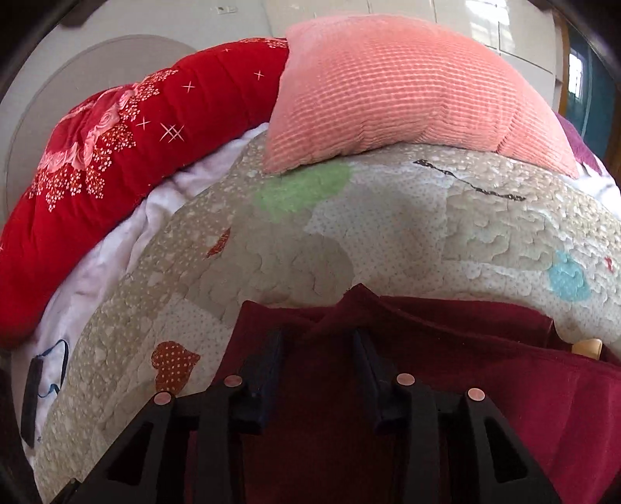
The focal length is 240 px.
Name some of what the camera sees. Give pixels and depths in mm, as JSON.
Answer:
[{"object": "garment", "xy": [446, 368], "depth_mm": 102}, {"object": "pink ribbed pillow", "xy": [408, 89], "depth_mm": 153}]

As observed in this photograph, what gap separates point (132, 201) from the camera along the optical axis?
0.277m

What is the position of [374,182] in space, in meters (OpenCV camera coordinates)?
(0.054, -0.081, 0.193)

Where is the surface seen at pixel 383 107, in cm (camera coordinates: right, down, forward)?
(6.4, -14.9, 16.8)

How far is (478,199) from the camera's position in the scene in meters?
0.164

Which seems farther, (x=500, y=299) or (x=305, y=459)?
(x=500, y=299)

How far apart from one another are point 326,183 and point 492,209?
5.95 inches

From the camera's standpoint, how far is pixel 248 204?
0.220 m

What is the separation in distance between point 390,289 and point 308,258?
0.199ft

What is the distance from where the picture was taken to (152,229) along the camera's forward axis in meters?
0.244

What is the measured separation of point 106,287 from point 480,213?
1.239 feet

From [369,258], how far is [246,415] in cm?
12.5

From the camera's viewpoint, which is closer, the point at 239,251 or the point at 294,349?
the point at 294,349

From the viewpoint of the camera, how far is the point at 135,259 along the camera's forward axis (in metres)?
0.214

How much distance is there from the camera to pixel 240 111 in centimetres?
30.9

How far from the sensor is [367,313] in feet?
0.371

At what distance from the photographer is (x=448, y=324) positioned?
112 millimetres

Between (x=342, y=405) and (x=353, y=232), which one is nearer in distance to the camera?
(x=342, y=405)
